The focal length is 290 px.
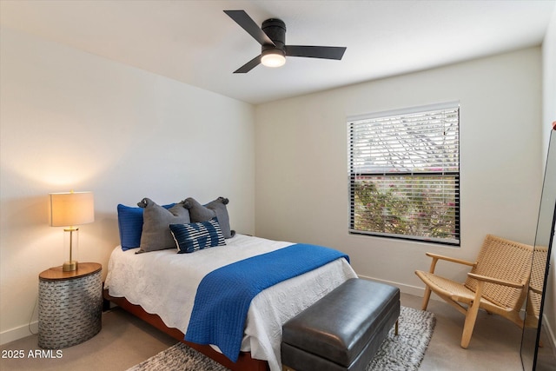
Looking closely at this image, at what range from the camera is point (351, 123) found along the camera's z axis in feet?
12.8

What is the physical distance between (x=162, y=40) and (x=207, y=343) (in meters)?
2.53

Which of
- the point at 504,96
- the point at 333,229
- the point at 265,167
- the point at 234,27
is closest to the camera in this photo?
the point at 234,27

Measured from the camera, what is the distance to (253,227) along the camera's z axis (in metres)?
4.86

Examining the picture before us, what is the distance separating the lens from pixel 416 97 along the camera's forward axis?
133 inches

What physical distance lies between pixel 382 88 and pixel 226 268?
287cm

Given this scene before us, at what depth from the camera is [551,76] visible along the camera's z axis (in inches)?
91.2

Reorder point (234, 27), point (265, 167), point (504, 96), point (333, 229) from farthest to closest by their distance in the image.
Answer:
point (265, 167)
point (333, 229)
point (504, 96)
point (234, 27)

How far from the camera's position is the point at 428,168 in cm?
334

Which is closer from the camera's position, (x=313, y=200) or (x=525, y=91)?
(x=525, y=91)

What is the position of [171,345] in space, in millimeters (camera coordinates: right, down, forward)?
(-875, 1315, 2375)

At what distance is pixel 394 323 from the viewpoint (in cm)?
235

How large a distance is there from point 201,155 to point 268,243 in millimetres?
1709

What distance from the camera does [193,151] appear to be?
3924 mm

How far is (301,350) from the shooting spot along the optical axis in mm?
1718

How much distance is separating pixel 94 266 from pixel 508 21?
411 cm

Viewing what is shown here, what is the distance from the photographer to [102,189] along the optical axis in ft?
9.89

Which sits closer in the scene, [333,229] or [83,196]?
[83,196]

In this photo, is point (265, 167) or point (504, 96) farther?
point (265, 167)

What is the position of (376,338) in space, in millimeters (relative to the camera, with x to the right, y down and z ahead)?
(658, 1020, 1926)

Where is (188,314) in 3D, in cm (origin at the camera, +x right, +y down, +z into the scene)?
(-65, 93, 207)

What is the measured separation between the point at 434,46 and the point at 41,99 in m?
3.67

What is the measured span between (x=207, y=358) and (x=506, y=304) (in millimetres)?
2483
